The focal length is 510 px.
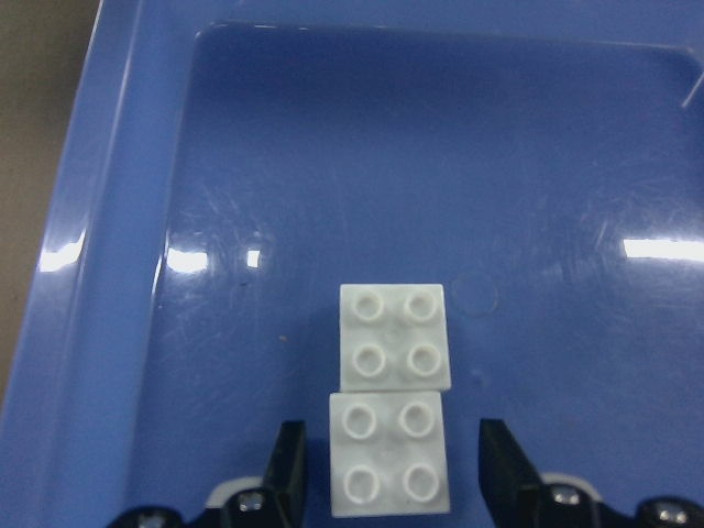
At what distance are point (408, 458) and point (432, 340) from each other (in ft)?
0.11

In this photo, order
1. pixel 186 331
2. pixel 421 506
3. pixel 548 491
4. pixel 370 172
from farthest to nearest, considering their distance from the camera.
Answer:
pixel 370 172 > pixel 186 331 > pixel 421 506 > pixel 548 491

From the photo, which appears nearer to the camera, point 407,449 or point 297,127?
point 407,449

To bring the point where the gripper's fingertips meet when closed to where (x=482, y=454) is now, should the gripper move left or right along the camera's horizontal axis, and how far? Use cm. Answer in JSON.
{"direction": "right", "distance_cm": 2.1}

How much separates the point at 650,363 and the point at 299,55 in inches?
6.83

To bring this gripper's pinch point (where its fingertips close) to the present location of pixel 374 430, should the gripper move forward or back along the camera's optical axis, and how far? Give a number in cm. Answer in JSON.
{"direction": "back", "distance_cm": 2.0}

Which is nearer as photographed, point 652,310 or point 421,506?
point 421,506

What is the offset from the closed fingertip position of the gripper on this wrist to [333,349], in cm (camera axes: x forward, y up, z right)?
(0.7, 3.1, -1.9)

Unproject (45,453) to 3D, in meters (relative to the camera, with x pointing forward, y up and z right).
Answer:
(0.128, -0.049, -0.079)

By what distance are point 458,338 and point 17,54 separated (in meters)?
0.20

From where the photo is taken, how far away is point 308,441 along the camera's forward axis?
0.511 feet

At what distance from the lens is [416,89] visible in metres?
0.20

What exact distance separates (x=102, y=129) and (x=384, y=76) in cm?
10.7

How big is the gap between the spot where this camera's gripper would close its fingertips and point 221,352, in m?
0.06

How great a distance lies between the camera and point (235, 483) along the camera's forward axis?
0.482 feet

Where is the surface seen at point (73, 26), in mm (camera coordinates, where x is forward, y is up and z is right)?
(208, 96, -117)

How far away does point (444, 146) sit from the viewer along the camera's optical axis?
7.69 inches

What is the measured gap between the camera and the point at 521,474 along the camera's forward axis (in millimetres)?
118

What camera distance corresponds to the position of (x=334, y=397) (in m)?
0.14

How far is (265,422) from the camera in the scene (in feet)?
0.52

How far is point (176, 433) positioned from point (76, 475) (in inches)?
1.10

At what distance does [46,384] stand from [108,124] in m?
0.08

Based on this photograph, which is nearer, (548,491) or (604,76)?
(548,491)

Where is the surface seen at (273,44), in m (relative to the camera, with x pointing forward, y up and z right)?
(0.208, 0.088, -0.035)

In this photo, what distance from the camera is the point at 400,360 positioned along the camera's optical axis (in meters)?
0.15

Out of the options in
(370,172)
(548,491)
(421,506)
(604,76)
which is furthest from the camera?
(604,76)

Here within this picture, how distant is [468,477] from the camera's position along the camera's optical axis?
0.446 feet
